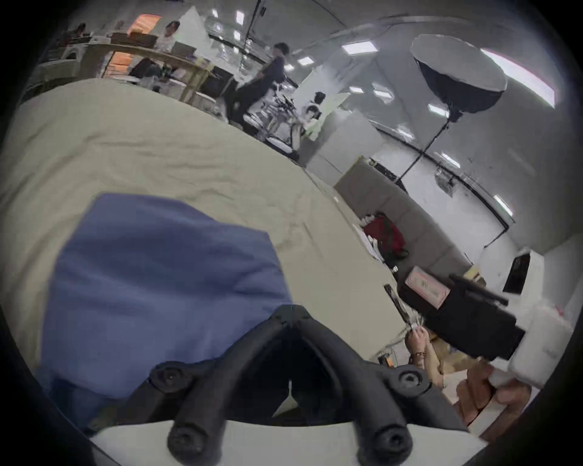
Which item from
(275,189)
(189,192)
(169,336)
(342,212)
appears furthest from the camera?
(342,212)

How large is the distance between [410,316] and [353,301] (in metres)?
0.41

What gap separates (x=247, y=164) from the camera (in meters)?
0.49

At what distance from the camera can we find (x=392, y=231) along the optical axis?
32.40 inches

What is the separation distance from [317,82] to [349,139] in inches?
133.47

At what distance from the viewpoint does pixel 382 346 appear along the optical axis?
282 mm

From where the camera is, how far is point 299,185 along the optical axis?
0.70m

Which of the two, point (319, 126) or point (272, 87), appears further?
point (319, 126)

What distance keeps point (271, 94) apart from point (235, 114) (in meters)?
0.83

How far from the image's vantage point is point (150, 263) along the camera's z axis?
0.423ft

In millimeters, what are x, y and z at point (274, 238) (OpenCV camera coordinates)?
(-31, 8, 312)

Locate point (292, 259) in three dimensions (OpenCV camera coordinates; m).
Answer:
(0.001, 0.045, 0.302)

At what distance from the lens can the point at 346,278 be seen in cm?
38.7

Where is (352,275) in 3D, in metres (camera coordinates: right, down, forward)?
(0.153, 0.108, 0.414)

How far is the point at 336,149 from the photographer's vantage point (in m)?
3.05

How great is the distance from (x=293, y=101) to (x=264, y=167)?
2.53 m

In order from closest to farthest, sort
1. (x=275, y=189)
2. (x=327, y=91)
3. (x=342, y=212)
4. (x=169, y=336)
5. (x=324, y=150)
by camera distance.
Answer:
(x=169, y=336), (x=275, y=189), (x=342, y=212), (x=324, y=150), (x=327, y=91)

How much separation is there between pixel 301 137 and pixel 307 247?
10.297 feet

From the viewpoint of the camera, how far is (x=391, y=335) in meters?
0.34

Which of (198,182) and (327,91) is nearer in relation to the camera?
(198,182)

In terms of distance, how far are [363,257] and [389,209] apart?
1.856 ft

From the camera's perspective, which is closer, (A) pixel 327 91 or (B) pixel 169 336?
(B) pixel 169 336

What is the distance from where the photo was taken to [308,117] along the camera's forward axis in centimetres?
249.2
